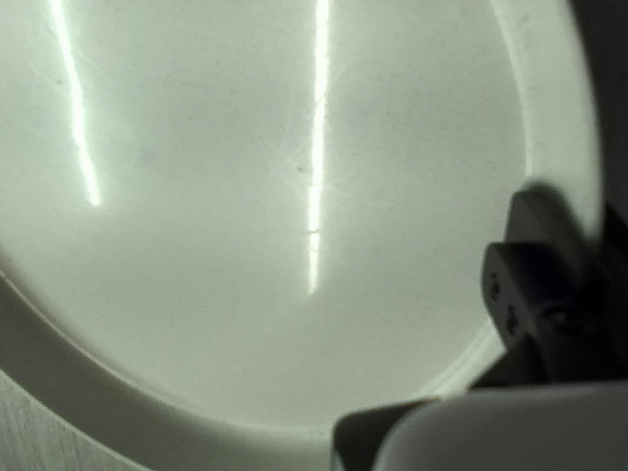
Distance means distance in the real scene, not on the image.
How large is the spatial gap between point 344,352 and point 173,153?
0.083 meters

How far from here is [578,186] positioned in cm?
14.3

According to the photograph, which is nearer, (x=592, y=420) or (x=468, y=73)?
(x=592, y=420)

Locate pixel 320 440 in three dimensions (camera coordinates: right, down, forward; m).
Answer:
(0.002, 0.070, 0.224)

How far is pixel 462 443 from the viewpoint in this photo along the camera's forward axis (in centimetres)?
7.9

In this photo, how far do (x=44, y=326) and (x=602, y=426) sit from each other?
0.228 metres

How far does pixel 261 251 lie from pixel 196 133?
0.138ft

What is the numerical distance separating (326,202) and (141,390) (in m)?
0.115

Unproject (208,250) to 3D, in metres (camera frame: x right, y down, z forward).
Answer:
(-0.035, 0.005, 0.218)

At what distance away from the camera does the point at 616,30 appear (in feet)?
0.585

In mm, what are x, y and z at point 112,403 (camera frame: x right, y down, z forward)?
(-77, 64, 248)

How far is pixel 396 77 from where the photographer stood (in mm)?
168

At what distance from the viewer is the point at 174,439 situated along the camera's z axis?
241 millimetres

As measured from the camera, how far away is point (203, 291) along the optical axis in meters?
0.225

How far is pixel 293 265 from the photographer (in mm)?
206

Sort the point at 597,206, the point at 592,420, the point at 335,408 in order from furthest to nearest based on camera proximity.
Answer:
the point at 335,408
the point at 597,206
the point at 592,420

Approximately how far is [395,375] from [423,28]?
0.336ft

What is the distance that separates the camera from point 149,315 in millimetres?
238

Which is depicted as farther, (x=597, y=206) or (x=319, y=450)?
(x=319, y=450)

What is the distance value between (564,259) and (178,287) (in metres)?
0.138

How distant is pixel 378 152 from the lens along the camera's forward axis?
0.590ft

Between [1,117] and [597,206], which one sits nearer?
[597,206]

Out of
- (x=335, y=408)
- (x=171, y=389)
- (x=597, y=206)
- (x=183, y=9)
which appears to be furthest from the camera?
(x=171, y=389)
